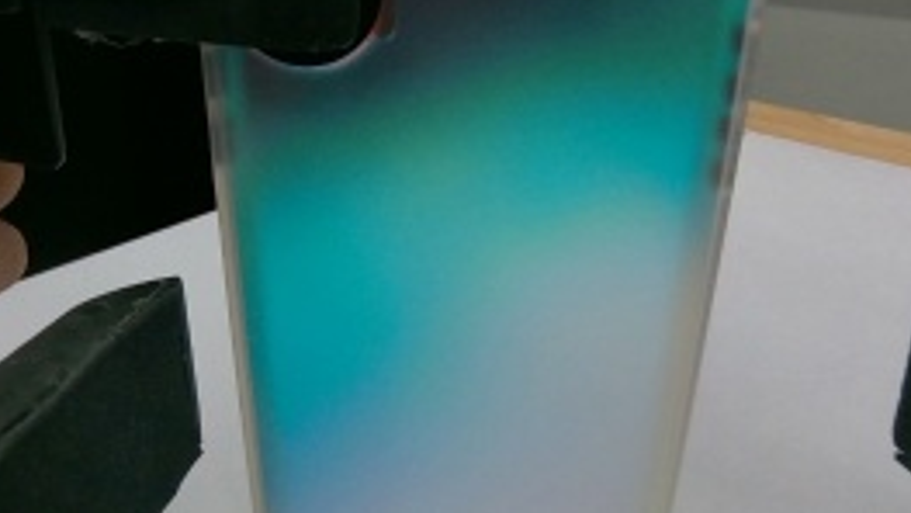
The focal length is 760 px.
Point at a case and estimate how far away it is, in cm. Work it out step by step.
Location: (476, 292)
Opposite edges: (226, 249), (718, 249)
Apparent size = 718 - 226 = 492 px
Physical size ≈ 6.0 cm
Distance = focal length · physical size / apparent size = 760 · 6.0 / 492 = 9.3 cm
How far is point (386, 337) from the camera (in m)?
0.09
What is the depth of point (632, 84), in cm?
8.3
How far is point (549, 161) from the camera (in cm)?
8.6
